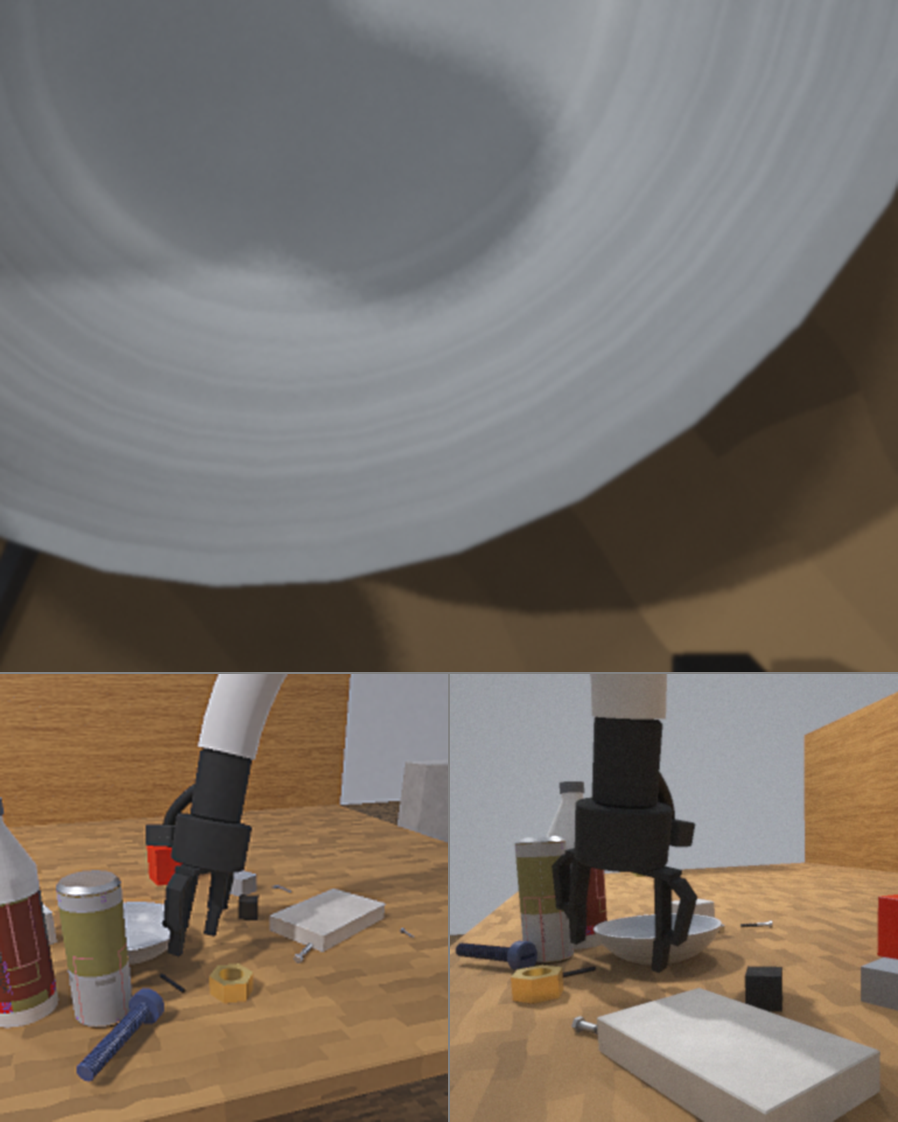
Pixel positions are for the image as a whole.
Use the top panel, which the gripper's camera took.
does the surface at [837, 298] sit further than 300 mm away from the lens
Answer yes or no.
No.

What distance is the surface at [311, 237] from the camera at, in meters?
Around 0.120 m.

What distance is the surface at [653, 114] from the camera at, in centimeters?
Around 10.7 cm.

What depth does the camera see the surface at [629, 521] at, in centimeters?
Around 12.0 cm.

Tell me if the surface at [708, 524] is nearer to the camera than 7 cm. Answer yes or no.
No.

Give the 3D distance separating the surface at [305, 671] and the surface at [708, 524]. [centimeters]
Around 5.6 cm.

